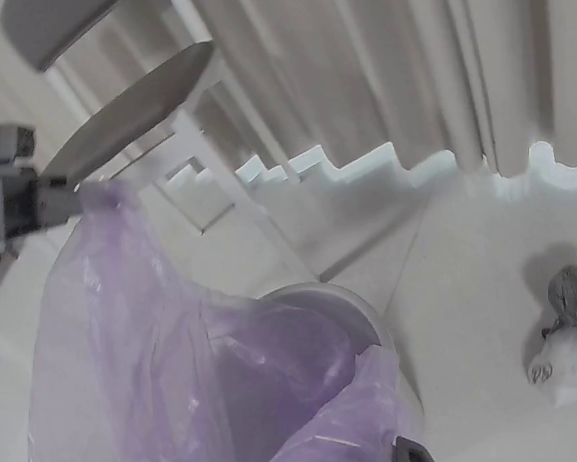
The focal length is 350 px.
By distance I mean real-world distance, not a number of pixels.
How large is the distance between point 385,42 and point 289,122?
0.414 metres

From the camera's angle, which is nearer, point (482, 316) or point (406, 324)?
point (482, 316)

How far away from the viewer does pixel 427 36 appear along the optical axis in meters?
0.499

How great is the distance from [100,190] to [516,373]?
53.7 cm

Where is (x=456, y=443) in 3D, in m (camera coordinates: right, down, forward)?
(0.213, 0.288, 0.384)

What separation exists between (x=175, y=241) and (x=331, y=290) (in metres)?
0.867

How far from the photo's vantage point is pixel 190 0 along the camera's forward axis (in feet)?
2.404

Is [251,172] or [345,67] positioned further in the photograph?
[251,172]

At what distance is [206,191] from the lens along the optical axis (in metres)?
1.251

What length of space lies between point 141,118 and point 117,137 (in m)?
0.041

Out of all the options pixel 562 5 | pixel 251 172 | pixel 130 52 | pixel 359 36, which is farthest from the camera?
pixel 251 172

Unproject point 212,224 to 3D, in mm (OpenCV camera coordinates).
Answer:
(-229, -21, 1083)

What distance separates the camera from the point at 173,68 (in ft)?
1.913

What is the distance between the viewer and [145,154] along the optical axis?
492 mm

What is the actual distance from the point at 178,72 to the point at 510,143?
56.3 centimetres

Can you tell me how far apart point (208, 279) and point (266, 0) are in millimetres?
645

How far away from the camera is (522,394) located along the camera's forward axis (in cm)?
37.5

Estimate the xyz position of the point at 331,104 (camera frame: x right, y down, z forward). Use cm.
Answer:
(9.0, -28.8, 78.6)

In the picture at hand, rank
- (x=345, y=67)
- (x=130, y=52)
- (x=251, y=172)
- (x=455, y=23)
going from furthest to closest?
(x=251, y=172)
(x=130, y=52)
(x=345, y=67)
(x=455, y=23)

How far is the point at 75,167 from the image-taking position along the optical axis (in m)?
0.475

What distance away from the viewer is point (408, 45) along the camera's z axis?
59.5 centimetres

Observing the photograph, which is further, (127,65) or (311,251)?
(127,65)

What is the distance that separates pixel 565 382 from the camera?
29.7cm
